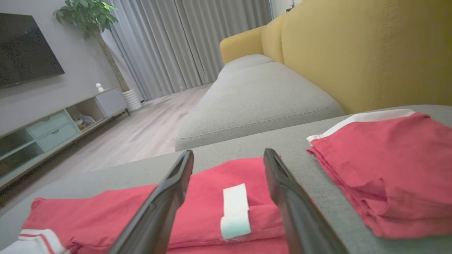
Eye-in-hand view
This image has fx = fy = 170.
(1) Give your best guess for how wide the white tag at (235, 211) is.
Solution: The white tag at (235, 211): about 2.4 cm.
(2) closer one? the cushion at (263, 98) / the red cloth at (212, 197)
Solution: It's the red cloth.
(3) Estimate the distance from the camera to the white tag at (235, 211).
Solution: Approximately 16.1 cm.
